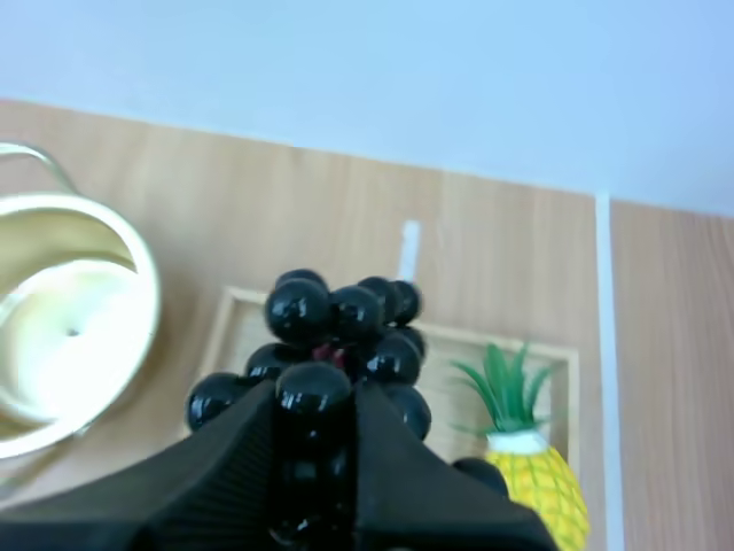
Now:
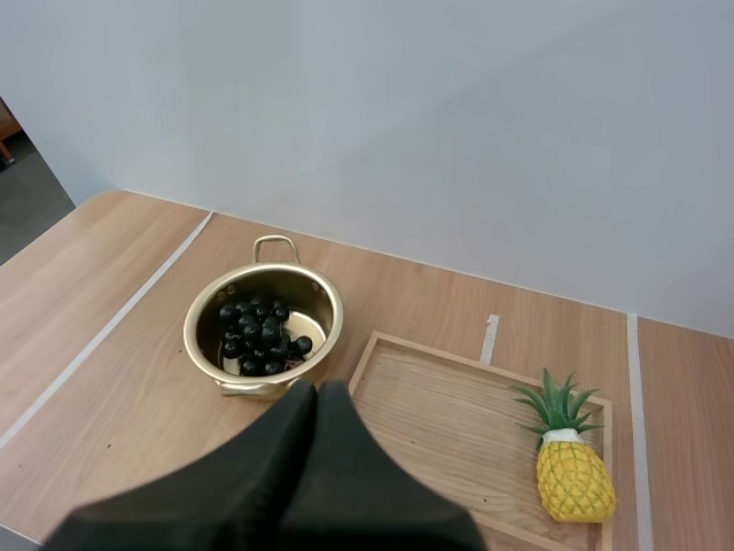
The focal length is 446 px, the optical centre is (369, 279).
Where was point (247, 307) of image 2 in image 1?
out of view
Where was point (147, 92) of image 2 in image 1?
out of view
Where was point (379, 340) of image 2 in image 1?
[237, 301]
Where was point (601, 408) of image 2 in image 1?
[564, 362]
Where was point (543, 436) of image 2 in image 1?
[487, 441]
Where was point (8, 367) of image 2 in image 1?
out of view
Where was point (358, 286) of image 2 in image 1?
[202, 200]
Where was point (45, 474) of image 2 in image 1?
out of view
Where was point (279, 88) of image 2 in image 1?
out of view
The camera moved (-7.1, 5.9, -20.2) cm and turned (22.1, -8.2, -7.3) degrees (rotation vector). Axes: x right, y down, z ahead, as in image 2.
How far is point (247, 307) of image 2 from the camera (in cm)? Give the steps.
Same point in image 1: out of view, so can't triangulate
Depth by eye: about 50.2 cm
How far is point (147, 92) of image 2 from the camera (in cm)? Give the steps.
Same point in image 1: out of view, so can't triangulate
Depth by eye: about 56.4 cm
